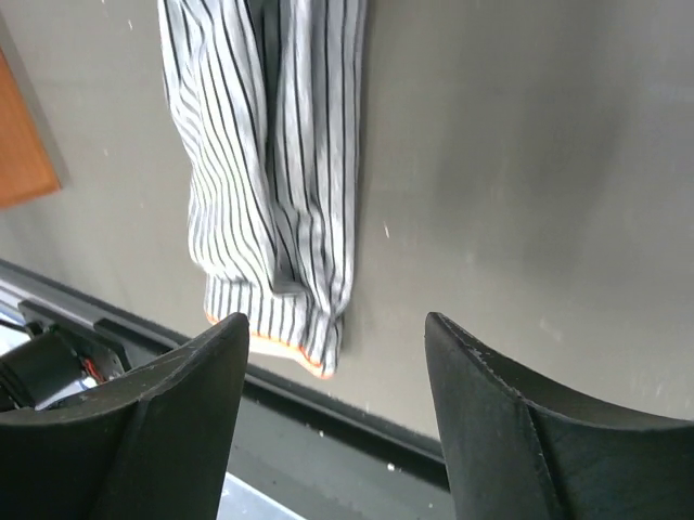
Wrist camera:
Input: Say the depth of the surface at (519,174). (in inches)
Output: 5.9in.
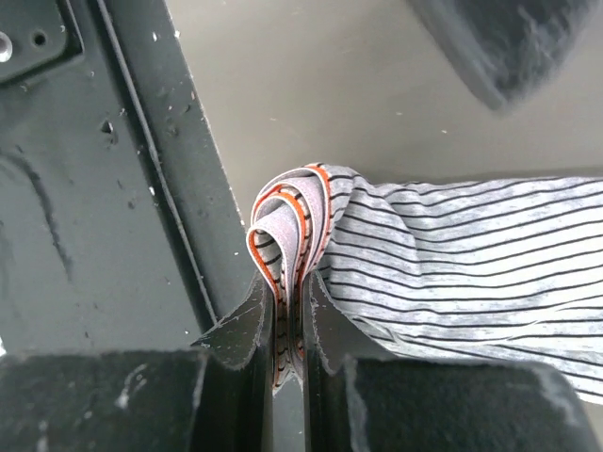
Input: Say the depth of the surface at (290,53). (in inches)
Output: 7.1in.
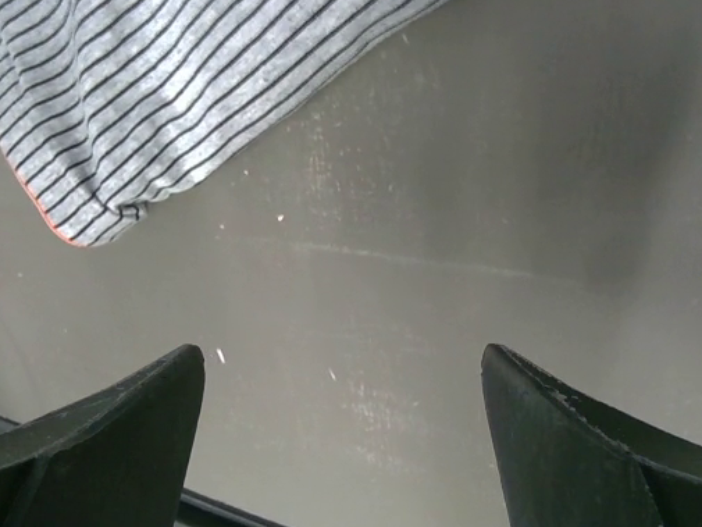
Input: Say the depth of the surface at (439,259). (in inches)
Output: 7.2in.
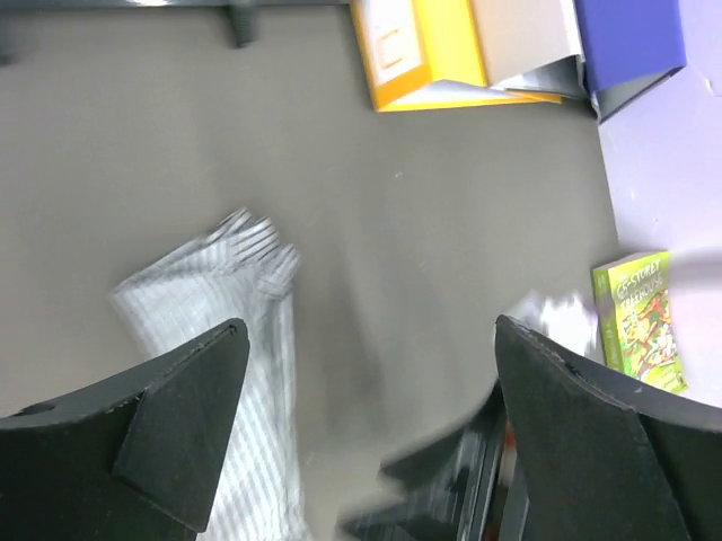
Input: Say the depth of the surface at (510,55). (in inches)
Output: 14.6in.
